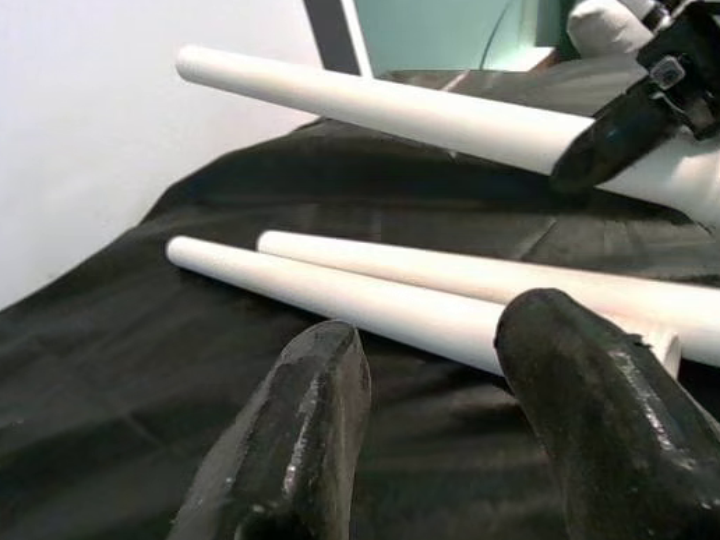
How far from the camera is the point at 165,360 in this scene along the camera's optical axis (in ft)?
1.401

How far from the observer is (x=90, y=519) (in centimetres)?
33.4

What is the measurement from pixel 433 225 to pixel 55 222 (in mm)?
396

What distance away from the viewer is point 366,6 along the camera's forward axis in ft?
3.030

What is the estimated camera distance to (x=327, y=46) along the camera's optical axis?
87.7 cm

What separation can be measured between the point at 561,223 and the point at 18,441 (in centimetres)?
42.5

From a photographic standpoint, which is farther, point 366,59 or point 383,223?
point 366,59

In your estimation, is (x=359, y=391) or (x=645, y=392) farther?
(x=359, y=391)

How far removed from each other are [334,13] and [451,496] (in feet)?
2.593

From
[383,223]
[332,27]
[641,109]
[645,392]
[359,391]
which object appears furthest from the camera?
[332,27]

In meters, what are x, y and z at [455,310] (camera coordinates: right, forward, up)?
(0.057, 0.338, -0.024)

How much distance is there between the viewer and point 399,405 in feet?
1.083

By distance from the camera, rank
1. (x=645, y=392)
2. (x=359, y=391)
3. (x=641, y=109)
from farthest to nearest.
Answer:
(x=641, y=109) → (x=359, y=391) → (x=645, y=392)

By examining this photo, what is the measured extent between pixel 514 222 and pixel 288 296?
19.0cm

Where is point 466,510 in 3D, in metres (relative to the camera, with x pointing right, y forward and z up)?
(0.051, 0.268, -0.114)

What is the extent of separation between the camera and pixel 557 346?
0.080 meters

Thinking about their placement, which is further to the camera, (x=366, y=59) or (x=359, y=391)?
(x=366, y=59)

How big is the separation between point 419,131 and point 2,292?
1.474 feet

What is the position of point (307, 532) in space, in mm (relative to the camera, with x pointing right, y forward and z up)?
(-5, 60, -28)

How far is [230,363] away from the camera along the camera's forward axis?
40.3 cm

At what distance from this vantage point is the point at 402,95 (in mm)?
379

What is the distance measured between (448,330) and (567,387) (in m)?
0.262

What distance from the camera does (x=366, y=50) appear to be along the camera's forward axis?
0.940 m
